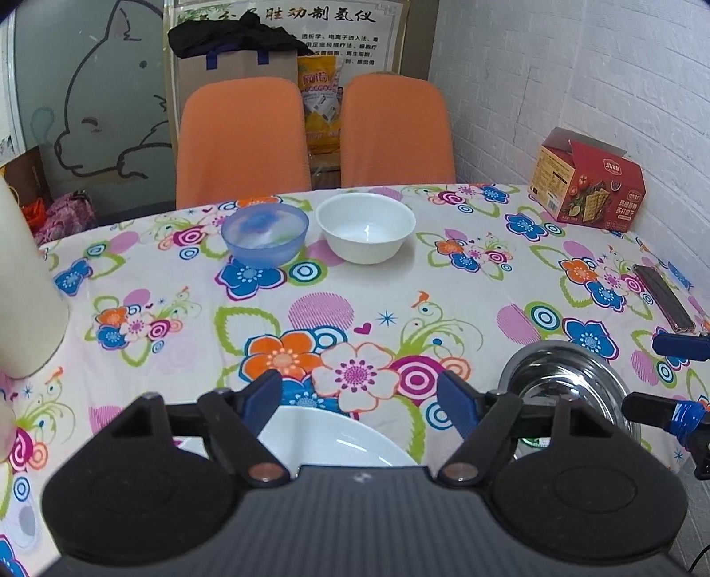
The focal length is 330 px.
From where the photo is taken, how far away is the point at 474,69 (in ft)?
3.05

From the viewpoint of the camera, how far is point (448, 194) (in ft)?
1.80

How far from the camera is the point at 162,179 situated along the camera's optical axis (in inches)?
47.35

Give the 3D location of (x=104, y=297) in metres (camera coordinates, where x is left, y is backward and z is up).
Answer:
(0.311, -0.301, -0.003)

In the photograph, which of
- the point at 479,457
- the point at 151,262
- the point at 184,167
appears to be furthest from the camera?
the point at 184,167

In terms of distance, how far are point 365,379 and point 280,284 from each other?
144mm

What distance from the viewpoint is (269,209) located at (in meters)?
0.38

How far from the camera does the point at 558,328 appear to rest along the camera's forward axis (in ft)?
1.09

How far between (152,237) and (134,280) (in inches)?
3.63

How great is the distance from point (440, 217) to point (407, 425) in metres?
0.34

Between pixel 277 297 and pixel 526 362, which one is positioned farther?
pixel 277 297

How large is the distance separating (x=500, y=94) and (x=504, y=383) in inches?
39.61

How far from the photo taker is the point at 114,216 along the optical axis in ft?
3.92

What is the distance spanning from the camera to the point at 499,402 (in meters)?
0.10

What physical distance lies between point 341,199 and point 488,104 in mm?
858

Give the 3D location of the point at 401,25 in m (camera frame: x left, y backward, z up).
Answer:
(-0.143, -1.016, 1.103)

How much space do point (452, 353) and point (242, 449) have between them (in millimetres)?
259

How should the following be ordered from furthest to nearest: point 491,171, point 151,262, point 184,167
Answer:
point 491,171, point 184,167, point 151,262

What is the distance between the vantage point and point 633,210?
51.0cm

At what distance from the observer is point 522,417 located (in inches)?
3.50

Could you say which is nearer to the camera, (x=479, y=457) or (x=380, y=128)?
(x=479, y=457)

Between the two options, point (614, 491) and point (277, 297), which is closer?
point (614, 491)

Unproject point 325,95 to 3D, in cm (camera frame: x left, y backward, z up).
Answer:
(15.4, -107.5, 75.0)
